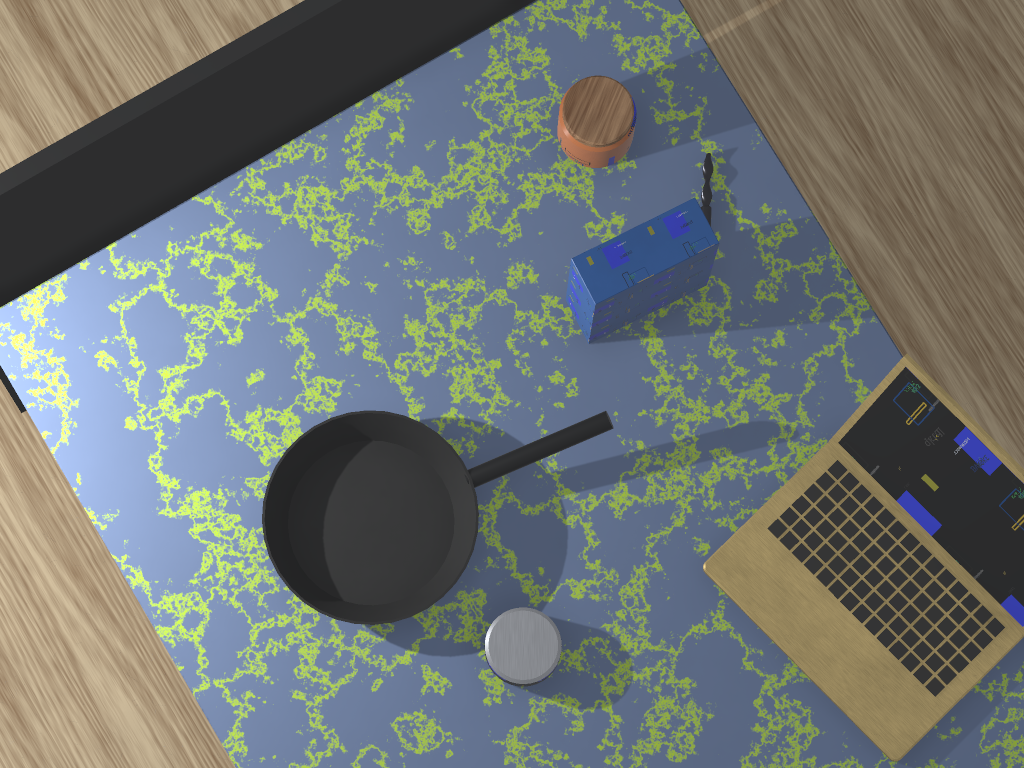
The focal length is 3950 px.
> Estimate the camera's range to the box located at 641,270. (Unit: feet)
Approximately 13.9 ft
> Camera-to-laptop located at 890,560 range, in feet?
Approximately 14.4 ft
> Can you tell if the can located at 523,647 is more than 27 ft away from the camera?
No
